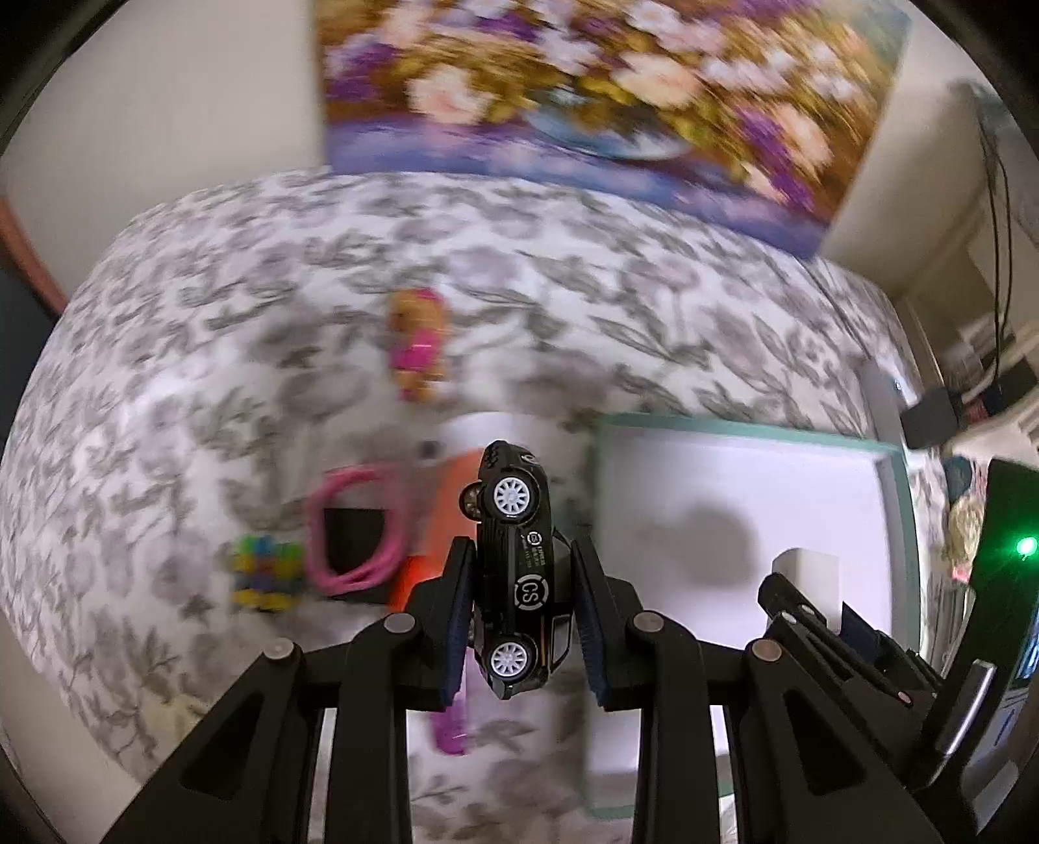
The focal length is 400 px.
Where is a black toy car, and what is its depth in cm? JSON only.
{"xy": [517, 565], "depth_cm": 10.2}
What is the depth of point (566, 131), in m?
0.30
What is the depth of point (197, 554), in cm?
20.1
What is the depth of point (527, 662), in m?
0.10
